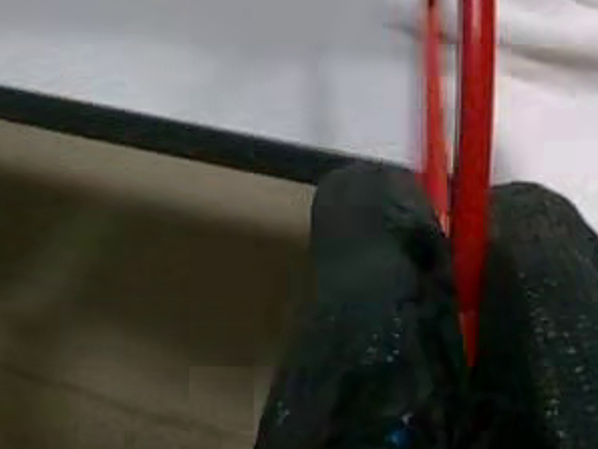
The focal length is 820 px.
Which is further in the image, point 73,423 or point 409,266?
point 73,423

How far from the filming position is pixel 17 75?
0.905 feet

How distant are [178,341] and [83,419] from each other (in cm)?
12.9

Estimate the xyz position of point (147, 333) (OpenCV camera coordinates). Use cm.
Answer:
(-17.5, 12.6, 99.5)

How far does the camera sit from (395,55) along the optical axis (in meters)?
0.269

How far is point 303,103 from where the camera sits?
256 mm

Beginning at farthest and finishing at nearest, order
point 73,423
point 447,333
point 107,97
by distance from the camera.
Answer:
point 73,423, point 107,97, point 447,333

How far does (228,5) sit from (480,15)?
237mm

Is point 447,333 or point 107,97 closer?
point 447,333

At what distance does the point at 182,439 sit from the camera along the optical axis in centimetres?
91.1

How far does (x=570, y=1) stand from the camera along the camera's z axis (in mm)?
233

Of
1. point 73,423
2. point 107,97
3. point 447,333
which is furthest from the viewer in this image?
point 73,423

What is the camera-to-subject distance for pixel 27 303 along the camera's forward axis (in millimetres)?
1041

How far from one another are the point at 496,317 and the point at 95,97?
21.8cm

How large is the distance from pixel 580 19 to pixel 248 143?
0.352ft

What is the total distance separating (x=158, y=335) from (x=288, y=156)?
0.777m

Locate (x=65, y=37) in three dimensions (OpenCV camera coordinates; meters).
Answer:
(-0.082, -0.066, 0.290)

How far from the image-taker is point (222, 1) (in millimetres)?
300

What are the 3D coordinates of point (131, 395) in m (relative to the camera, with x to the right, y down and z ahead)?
(-0.183, 0.187, 0.946)

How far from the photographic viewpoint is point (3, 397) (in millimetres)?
959

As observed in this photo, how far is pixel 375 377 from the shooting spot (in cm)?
5.9

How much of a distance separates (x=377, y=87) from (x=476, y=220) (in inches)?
7.37

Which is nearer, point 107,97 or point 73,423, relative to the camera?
point 107,97
